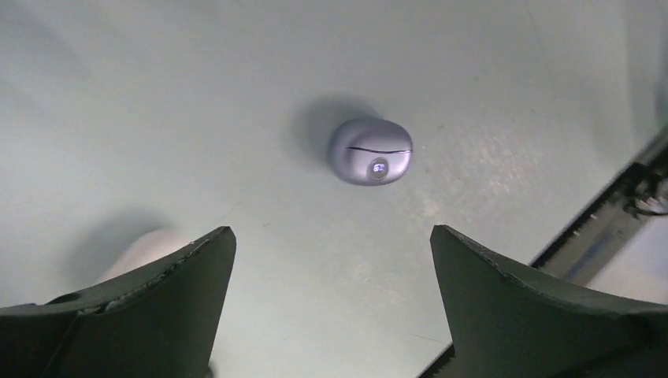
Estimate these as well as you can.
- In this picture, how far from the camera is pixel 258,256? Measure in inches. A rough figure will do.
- 10 in
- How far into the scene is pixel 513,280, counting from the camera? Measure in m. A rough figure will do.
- 0.09 m
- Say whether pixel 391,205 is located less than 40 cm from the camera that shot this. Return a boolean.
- true
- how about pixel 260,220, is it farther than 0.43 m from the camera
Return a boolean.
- false
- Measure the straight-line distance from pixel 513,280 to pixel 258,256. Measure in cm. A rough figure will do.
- 19 cm
